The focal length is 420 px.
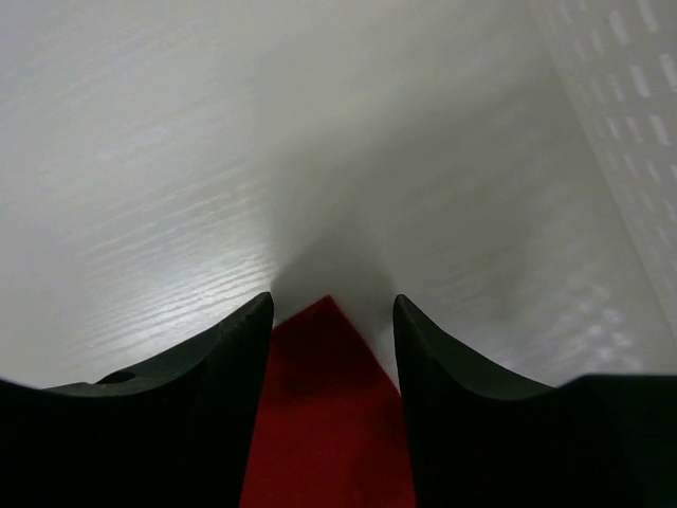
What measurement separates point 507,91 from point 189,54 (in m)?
0.106

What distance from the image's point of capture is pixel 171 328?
15.3 cm

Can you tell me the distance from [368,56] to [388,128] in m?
0.024

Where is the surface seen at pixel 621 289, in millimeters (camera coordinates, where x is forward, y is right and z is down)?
(147, 98, 14)

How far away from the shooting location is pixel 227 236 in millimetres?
147

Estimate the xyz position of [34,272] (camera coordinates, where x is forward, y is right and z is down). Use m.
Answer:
(0.150, -0.115, 0.008)

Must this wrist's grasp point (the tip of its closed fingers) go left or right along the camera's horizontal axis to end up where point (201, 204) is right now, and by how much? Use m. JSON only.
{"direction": "left", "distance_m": 0.045}

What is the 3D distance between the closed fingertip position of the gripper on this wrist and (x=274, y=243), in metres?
0.030

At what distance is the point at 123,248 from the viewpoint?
0.486 ft

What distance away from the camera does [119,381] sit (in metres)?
0.075

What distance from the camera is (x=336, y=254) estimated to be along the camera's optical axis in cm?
14.7

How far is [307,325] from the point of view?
0.490 ft

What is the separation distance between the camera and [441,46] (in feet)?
0.441

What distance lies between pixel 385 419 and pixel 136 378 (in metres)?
0.105

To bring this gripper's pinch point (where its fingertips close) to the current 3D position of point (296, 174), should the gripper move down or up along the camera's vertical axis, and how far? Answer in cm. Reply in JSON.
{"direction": "up", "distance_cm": 4.5}

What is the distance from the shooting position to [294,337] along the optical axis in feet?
0.491

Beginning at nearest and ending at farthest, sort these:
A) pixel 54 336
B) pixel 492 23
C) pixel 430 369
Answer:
pixel 430 369 < pixel 492 23 < pixel 54 336

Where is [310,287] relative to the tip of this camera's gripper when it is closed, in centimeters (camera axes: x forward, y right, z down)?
(0.0, -0.8, -0.6)

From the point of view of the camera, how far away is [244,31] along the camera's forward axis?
135mm

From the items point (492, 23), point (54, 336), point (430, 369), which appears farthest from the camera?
point (54, 336)

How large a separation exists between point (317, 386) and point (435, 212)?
0.075 meters

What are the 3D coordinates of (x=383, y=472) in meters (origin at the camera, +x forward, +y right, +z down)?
(0.161, 0.014, 0.086)

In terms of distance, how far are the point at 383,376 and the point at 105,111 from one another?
0.443ft

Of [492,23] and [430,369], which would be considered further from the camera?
[492,23]

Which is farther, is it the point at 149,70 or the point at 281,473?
the point at 281,473

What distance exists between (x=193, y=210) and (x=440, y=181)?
8.7 centimetres

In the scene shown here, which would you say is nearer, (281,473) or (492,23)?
(492,23)
